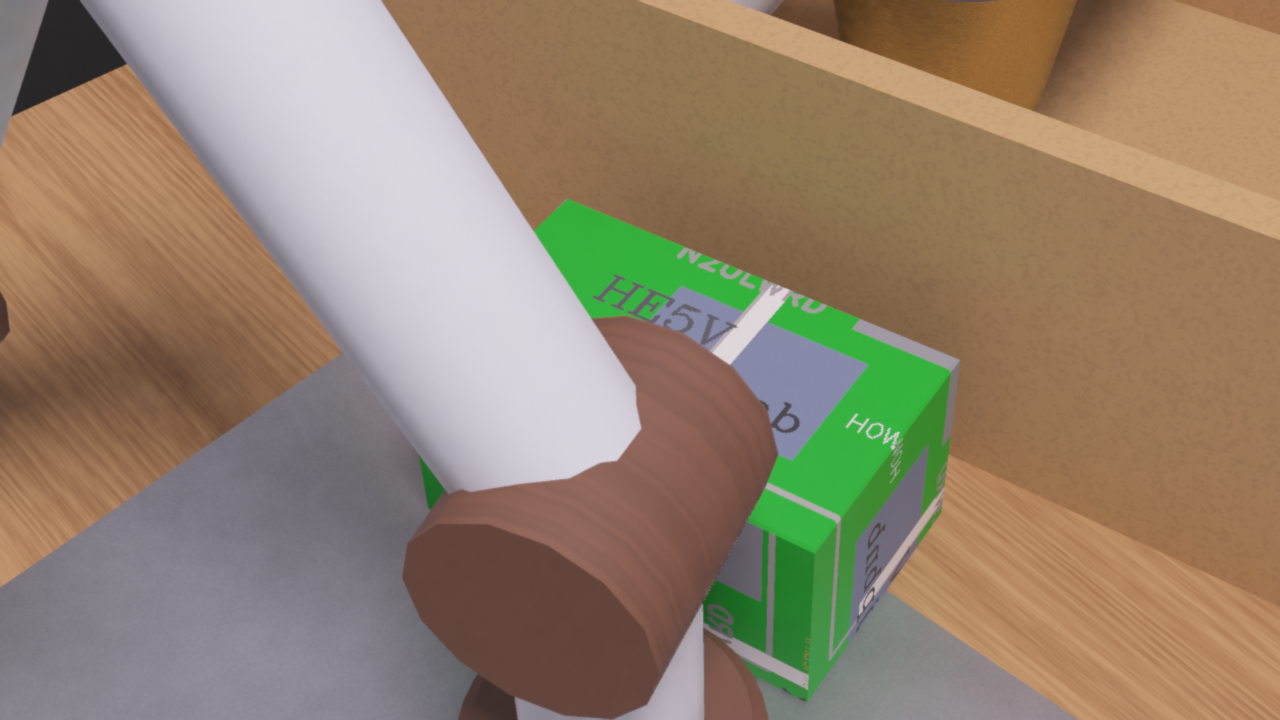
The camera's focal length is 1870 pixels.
### Which is closer to the camera if you compare the spot at pixel (1001, 358) and the spot at pixel (291, 167)?
spot at pixel (291, 167)

### Of the spot at pixel (283, 250) and the spot at pixel (844, 594), is the latter farther from the camera? (yes/no)
Yes

### What's the depth to the spot at pixel (825, 668) (inches)? Digits only.
19.3

### For the log: distance between the spot at pixel (1001, 358) and the spot at pixel (844, 594) (inches)? Digits only.
3.3

### The spot at pixel (776, 663) — depth (inches)? Digits only.
19.1

### Please tell me the depth of the spot at pixel (537, 622) as seen from the camera. (Unit: inches) Digits only.
14.6

